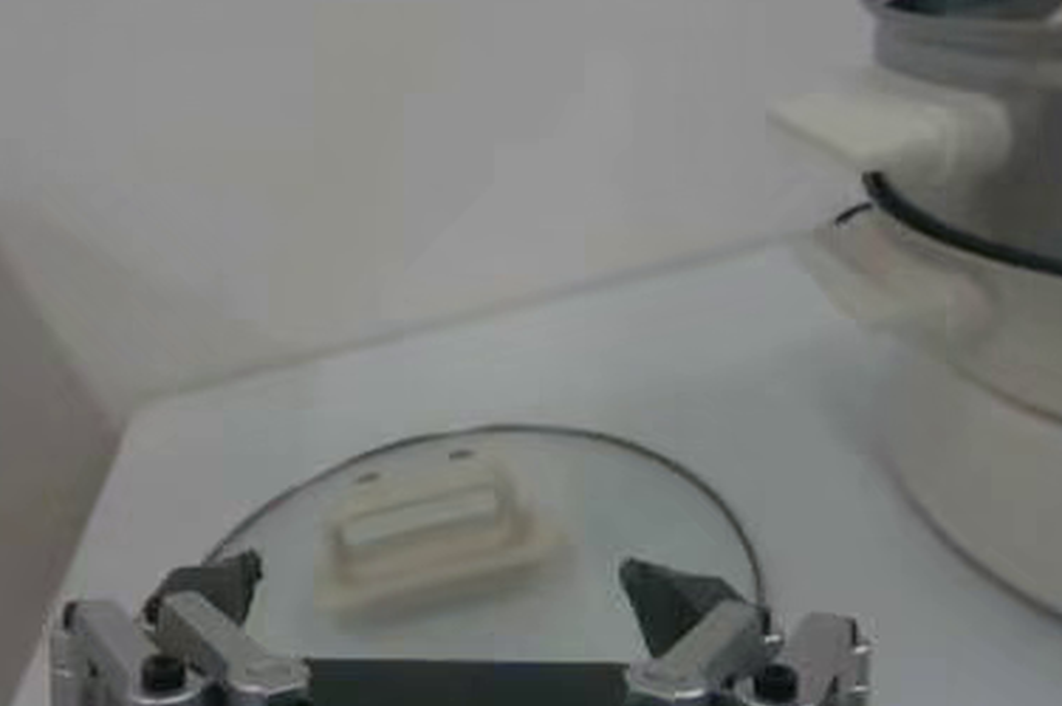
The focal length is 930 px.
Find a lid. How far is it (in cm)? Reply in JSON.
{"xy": [444, 552], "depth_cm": 40.6}
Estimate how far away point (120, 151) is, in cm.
62.3
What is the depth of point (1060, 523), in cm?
31.5
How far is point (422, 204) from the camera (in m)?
0.65
